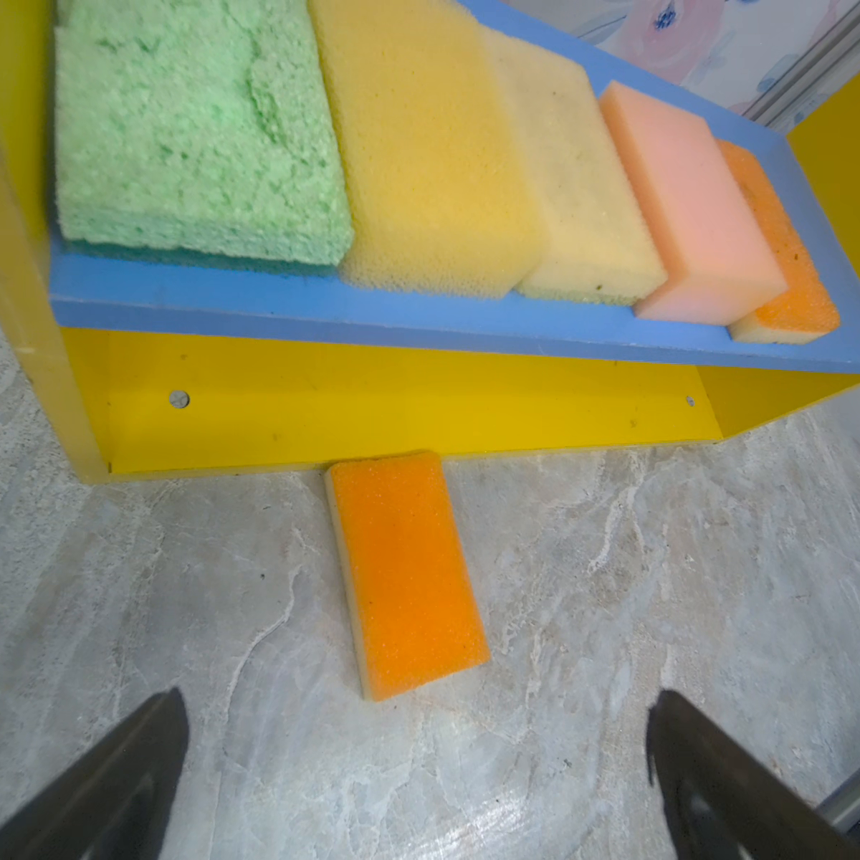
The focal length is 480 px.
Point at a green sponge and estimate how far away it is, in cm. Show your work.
Position in the image: (195, 138)
Opposite edges: (55, 132), (333, 132)
Size in pixels = 333 - 55 = 278 px
Real size ≈ 6.9 cm
Distance = focal length × real size / size in pixels = 480 × 6.9 / 278 = 11.9 cm
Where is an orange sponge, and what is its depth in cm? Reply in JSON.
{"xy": [797, 317], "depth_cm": 24.4}
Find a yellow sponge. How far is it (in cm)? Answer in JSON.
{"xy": [601, 264], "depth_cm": 18.2}
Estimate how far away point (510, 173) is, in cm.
16.8
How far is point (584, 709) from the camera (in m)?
0.303
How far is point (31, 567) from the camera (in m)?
0.210
